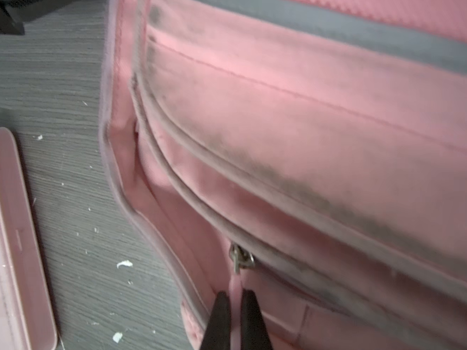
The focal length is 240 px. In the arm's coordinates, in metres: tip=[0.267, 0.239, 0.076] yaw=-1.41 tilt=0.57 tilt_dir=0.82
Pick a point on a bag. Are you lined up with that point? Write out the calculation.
Bag: at (308, 67)
Where the gripper would land: (234, 301)
Offset right in the image: about 0.029 m
Offset up in the image: about 0.078 m
Image right, in the arm's axes = (cos(yaw), sin(yaw)) = (cos(-1.41), sin(-1.41)) = (0.160, -0.987)
Image up, in the arm's axes = (-sin(yaw), cos(yaw)) = (0.987, 0.160)
Move = offset right * image right + offset up * image up = 0.029 * (0.160, -0.987) + 0.078 * (0.987, 0.160) = (0.082, -0.016) m
New position = tip + move = (0.267, 0.239) + (0.082, -0.016) = (0.349, 0.223) m
Distance to move = sqrt(0.082^2 + (-0.016)^2) = 0.084 m
Lined up (within 0.02 m)? 0.084 >= 0.02, so no
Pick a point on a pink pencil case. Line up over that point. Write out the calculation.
Pink pencil case: at (2, 302)
Where the gripper would land: (234, 301)
Offset right in the image: about -0.216 m
Offset up in the image: about -0.058 m
Image right, in the arm's axes = (cos(yaw), sin(yaw)) = (cos(-1.41), sin(-1.41)) = (0.160, -0.987)
Image up, in the arm's axes = (-sin(yaw), cos(yaw)) = (0.987, 0.160)
Move = offset right * image right + offset up * image up = -0.216 * (0.160, -0.987) + (-0.058) * (0.987, 0.160) = (-0.092, 0.204) m
New position = tip + move = (0.267, 0.239) + (-0.092, 0.204) = (0.175, 0.443) m
Distance to move = sqrt((-0.092)^2 + 0.204^2) = 0.224 m
Lined up to begin with (within 0.02 m)? 0.224 >= 0.02, so no
